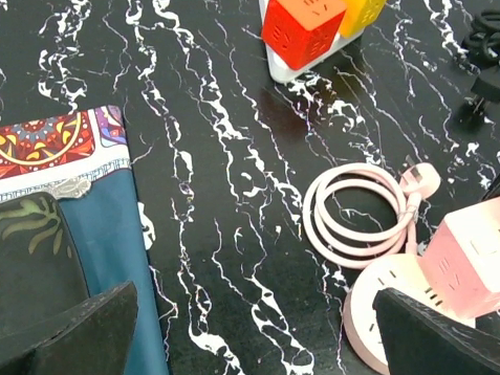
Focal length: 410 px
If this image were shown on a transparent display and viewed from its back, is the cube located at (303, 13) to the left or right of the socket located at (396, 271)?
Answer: right
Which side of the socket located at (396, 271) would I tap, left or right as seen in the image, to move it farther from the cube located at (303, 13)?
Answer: left
